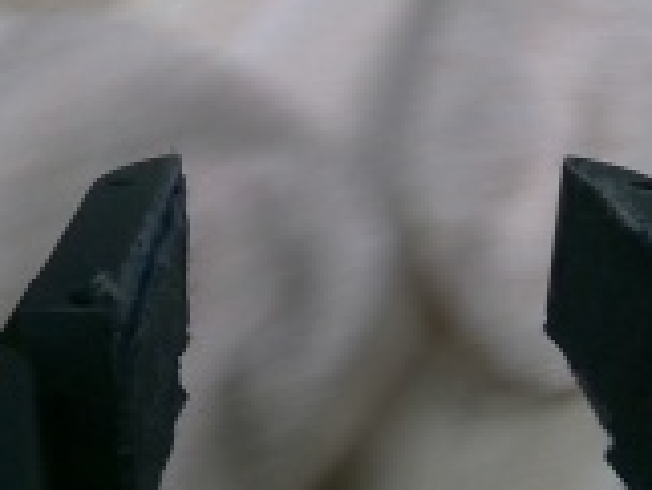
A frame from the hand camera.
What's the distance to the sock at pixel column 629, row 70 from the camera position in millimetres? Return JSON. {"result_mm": 165}
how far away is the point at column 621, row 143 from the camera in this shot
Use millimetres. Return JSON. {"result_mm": 159}
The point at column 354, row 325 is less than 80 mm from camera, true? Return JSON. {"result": false}
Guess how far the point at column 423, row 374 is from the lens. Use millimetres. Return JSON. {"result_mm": 144}
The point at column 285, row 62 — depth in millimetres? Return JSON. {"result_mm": 166}
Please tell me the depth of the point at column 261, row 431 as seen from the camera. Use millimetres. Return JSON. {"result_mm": 141}
